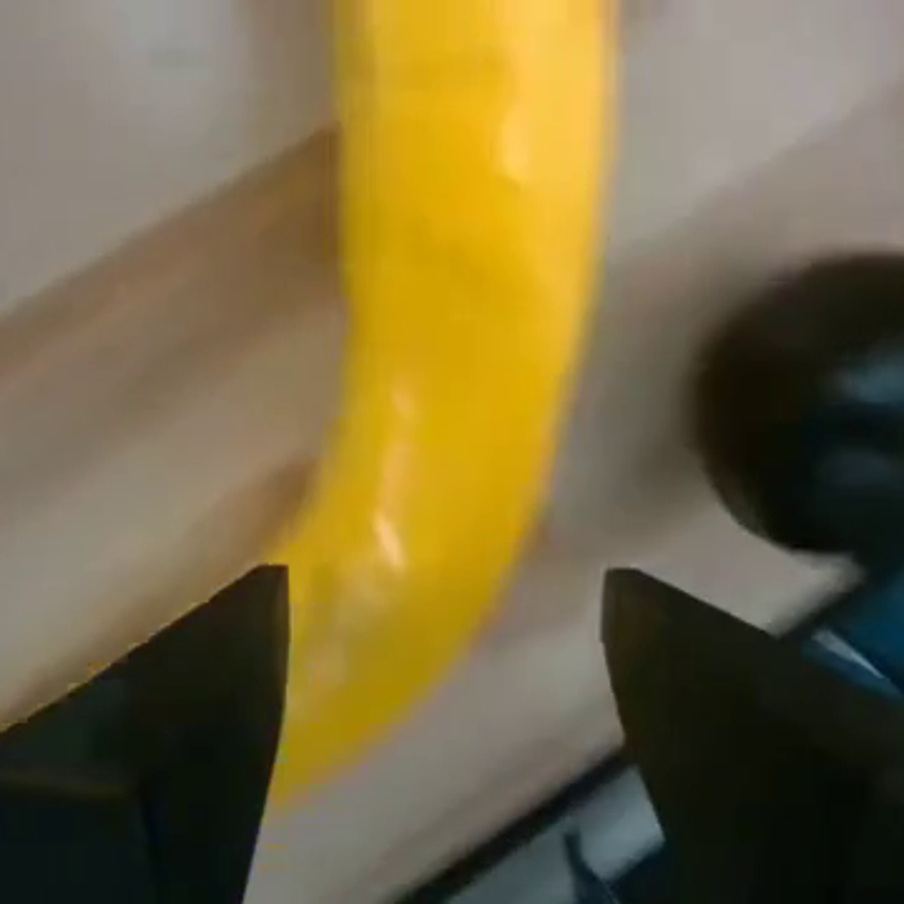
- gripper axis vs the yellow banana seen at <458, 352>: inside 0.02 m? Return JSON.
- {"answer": false}
